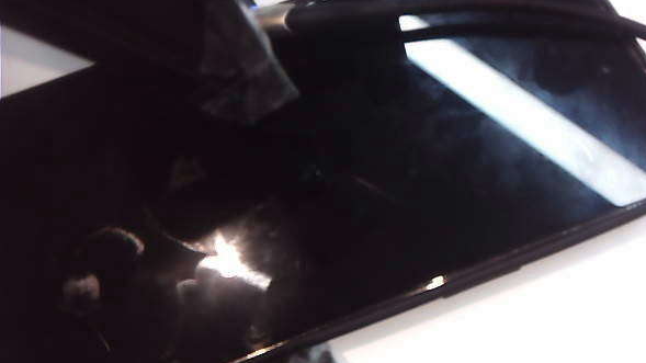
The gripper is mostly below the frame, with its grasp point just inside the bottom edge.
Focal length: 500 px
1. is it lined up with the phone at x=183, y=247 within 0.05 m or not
Yes.
